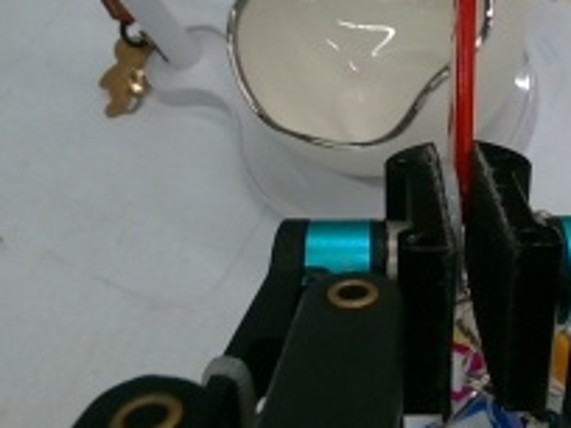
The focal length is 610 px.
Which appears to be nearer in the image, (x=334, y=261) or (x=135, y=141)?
(x=334, y=261)

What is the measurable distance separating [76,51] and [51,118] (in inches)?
2.53

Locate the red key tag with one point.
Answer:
(466,48)

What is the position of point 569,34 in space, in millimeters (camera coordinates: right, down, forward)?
(156, -99, 310)

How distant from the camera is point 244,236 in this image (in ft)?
1.099

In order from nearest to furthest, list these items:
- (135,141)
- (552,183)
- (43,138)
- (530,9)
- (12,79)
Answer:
(552,183), (530,9), (135,141), (43,138), (12,79)

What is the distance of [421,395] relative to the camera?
8.2cm

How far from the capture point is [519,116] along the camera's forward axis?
0.929 feet

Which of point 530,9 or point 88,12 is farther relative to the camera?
point 88,12

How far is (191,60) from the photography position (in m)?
0.398

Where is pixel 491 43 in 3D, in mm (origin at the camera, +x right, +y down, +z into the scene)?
(79, -66, 222)

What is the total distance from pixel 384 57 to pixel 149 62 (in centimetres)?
17.5

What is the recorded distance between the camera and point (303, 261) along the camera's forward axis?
3.35 inches

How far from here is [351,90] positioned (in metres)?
0.320

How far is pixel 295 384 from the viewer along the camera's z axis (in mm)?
57

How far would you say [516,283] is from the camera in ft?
0.247

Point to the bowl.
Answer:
(356, 48)

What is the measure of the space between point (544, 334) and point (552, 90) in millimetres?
259

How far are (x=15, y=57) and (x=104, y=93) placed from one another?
4.60 inches
